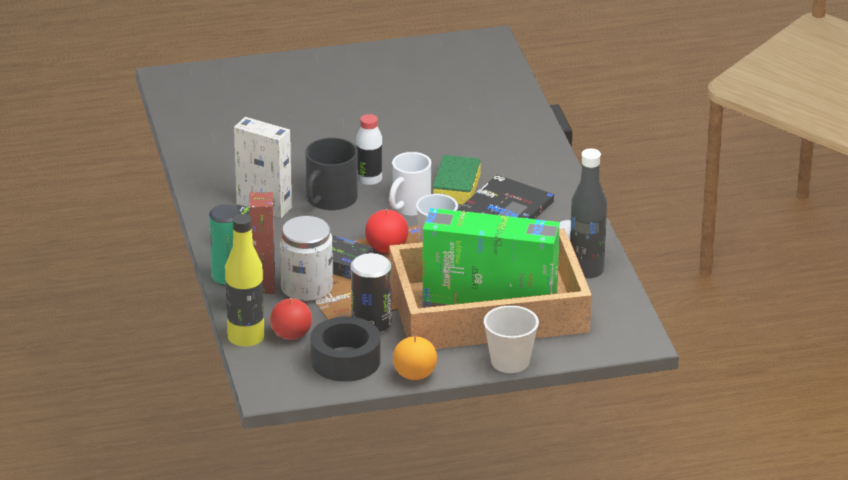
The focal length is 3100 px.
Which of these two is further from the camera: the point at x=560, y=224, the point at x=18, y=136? the point at x=18, y=136
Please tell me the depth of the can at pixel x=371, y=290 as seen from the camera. 5.05 metres
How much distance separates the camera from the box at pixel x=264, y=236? 5.14 metres
